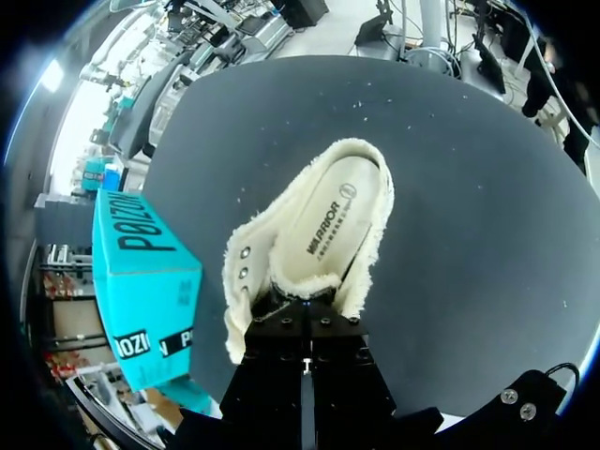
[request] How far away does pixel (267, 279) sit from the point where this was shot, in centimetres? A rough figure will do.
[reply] 15 cm.
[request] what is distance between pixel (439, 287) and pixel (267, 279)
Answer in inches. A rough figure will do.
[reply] 6 in.
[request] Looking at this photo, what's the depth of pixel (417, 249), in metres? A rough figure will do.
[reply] 0.16 m.
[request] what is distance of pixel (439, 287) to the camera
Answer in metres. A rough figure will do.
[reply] 0.15 m.
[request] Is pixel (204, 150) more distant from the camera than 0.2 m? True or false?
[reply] True.
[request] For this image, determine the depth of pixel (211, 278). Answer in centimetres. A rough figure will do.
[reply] 27 cm.
